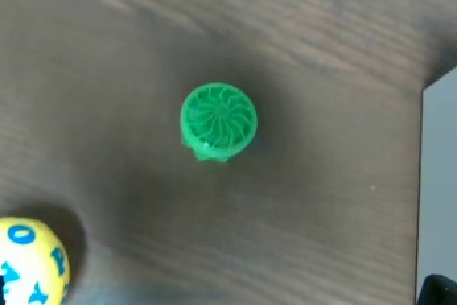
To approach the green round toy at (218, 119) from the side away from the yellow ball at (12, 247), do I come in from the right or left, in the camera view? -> Right.
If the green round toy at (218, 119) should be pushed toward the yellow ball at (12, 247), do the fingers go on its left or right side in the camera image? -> Right.
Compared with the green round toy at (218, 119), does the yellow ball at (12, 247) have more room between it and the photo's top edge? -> Yes.
